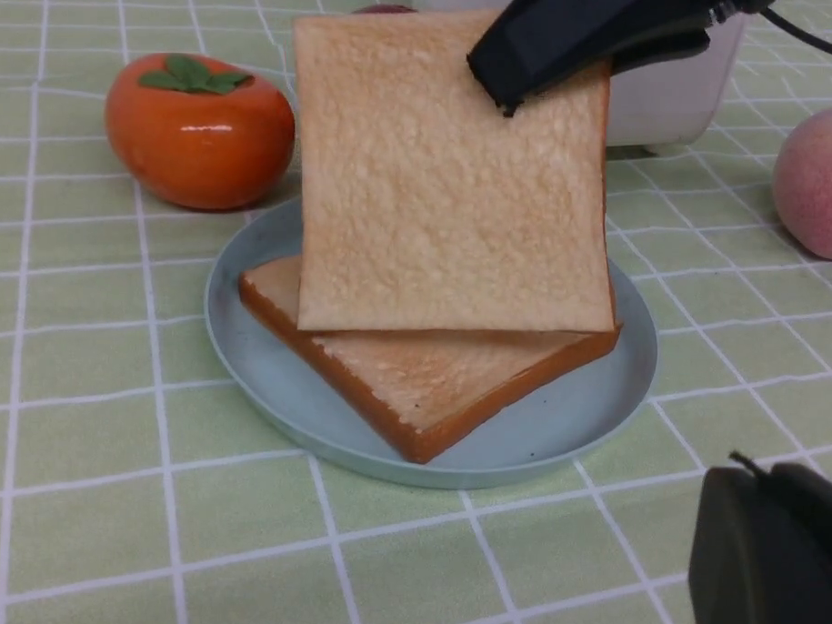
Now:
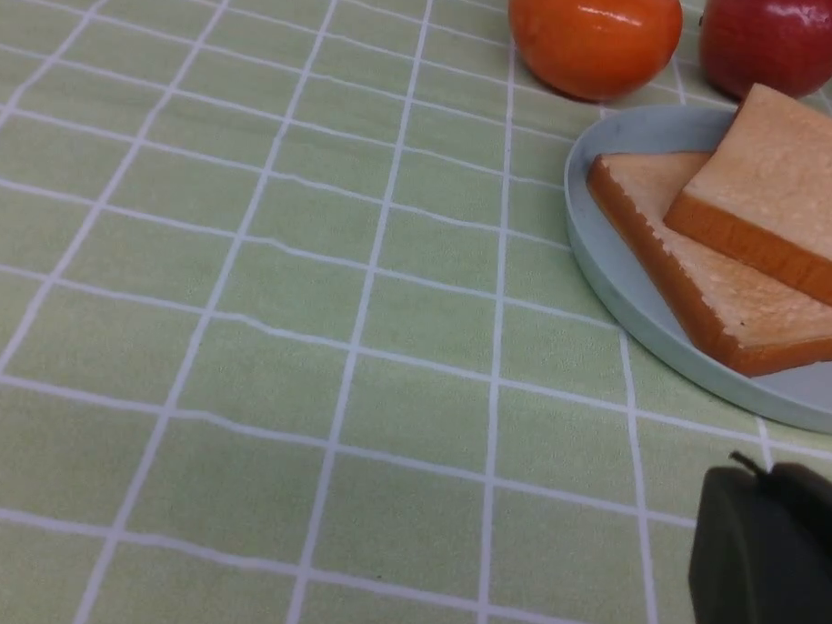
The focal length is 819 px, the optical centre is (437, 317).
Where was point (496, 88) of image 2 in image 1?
[125, 225]
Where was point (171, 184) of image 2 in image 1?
out of view
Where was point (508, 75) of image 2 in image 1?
[136, 206]
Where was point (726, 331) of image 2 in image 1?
[402, 420]
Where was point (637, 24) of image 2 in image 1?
[242, 128]
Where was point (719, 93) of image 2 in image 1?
hidden
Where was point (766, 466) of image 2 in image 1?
[478, 539]
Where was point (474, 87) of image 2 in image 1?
[99, 234]
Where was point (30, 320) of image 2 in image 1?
out of view
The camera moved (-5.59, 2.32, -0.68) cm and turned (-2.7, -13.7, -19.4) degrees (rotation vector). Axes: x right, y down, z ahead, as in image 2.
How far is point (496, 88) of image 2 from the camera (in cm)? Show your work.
In image 1: (125, 225)
Lens distortion: small
Without the rotation = (125, 225) rotated by (2.7, 13.7, 19.4) degrees = (380, 130)
Disparity in x = 380 − 496 = -116 px
Pixels from centre = 380 − 437 = -57 px
Depth = (focal length × move right − pixels from centre × move ahead) ÷ disparity = (819 × (-5.59) − (-57) × (-0.68)) ÷ (-116) = (-4578.21 − 38.76) ÷ (-116) = -4616.97 ÷ (-116) = 39.8 cm
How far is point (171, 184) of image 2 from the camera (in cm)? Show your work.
In image 1: out of view, so can't triangulate
Depth ≈ 30.1 cm
